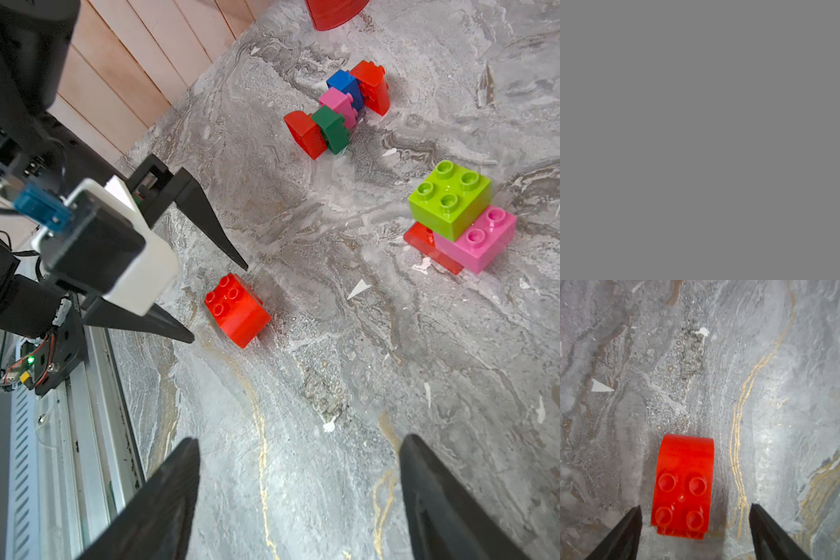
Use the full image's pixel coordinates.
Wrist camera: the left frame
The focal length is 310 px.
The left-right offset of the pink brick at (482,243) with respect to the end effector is 10 centimetres right.
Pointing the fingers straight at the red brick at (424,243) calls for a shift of 8 centimetres right and 1 centimetre up.
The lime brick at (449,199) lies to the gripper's right.
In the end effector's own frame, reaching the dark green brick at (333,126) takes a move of 3 centimetres right, 7 centimetres up and 27 centimetres forward.
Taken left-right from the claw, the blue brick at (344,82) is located 4 centimetres right.
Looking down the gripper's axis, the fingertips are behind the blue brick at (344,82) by 31 centimetres.
